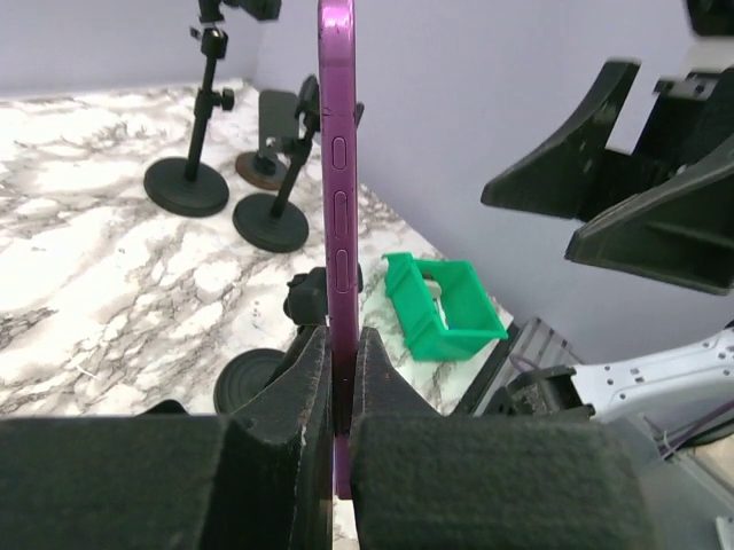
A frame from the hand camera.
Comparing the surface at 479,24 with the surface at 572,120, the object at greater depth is the surface at 479,24.
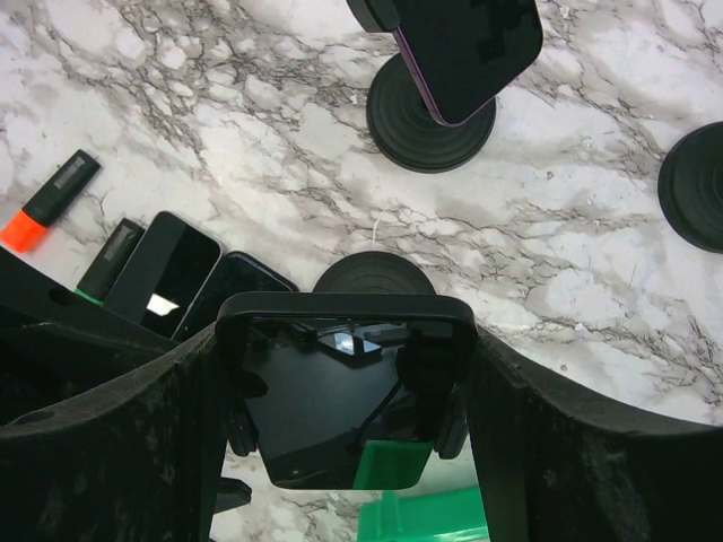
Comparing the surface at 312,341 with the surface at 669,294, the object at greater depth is the surface at 669,294.
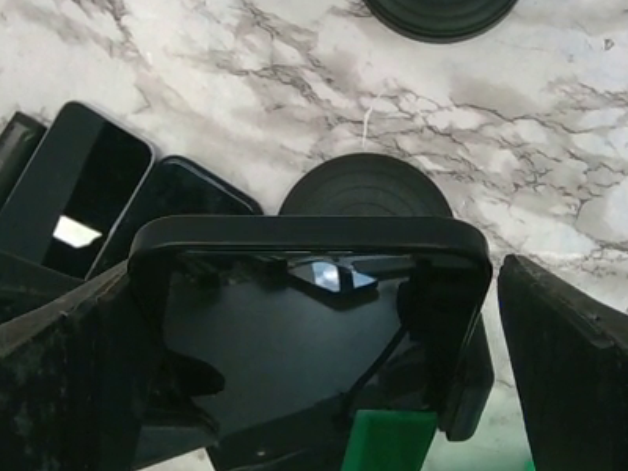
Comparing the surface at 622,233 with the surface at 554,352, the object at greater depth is the surface at 622,233.
